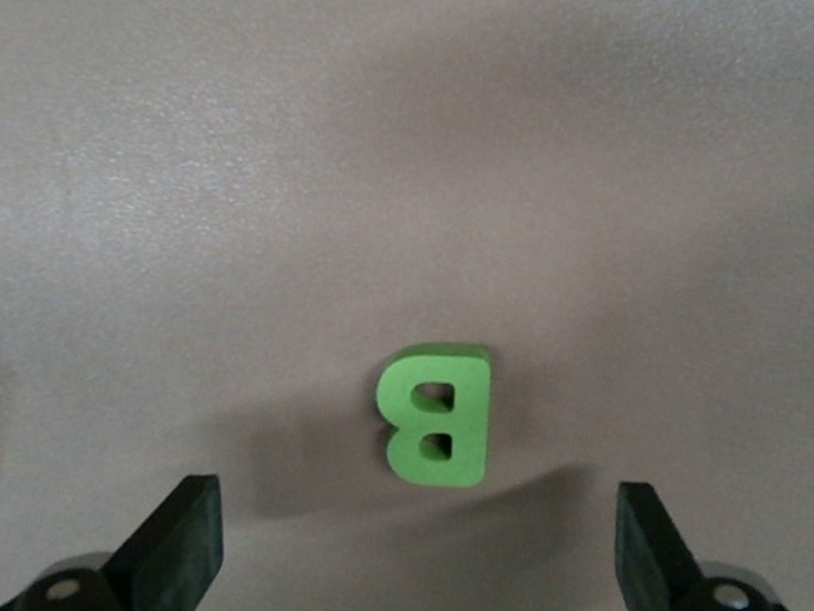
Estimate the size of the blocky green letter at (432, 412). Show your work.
Real span ≈ 3.2 cm
Opposite edges: (428, 485), (436, 345)
Span in pixels = √((436 − 428)² + (485 − 345)²) = 140 px
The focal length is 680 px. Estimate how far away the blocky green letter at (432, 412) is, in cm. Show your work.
Distance from the camera = focal length × real span / span in pixels = 680 × 3.2 / 140 = 15.5 cm
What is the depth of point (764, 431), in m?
0.160
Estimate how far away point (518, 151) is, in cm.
14.7
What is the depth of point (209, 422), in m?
0.158
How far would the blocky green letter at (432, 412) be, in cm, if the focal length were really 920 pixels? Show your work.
Distance from the camera = focal length × real span / span in pixels = 920 × 3.2 / 140 = 21.0 cm
